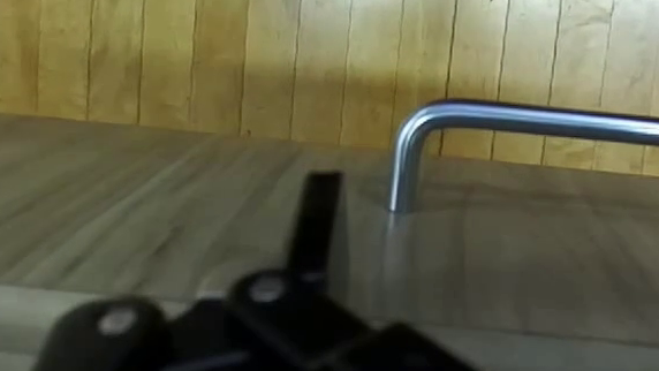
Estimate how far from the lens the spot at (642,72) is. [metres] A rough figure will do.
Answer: 0.90 m
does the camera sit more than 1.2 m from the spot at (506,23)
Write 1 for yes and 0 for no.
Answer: 0
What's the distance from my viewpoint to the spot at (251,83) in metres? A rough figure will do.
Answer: 0.95 m
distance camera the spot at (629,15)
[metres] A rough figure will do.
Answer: 0.89 m
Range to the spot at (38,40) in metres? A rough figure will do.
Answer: 0.96 m
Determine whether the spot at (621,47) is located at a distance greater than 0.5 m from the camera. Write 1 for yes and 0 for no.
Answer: 1
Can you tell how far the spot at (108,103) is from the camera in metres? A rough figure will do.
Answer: 0.97 m
